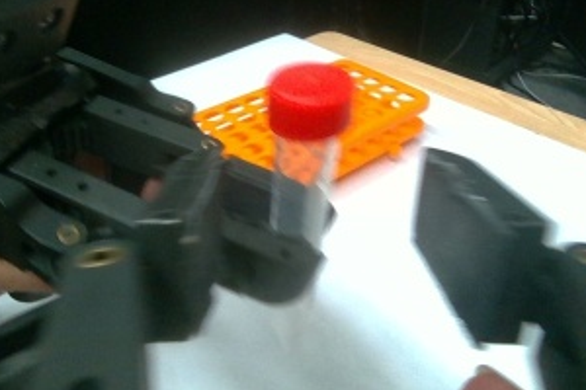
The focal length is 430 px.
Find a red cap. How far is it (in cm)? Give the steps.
Position in the image: (311, 86)
Endpoints: (268, 101), (350, 101)
Size in the image = 350 − 268 = 82 px
Actual size ≈ 1.8 cm
Depth = focal length × actual size ÷ size in the image = 430 × 1.8 ÷ 82 = 9.4 cm
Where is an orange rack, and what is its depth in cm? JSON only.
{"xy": [389, 104], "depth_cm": 39.5}
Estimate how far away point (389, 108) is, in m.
0.387
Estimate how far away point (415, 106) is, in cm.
38.3
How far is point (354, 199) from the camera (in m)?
0.357
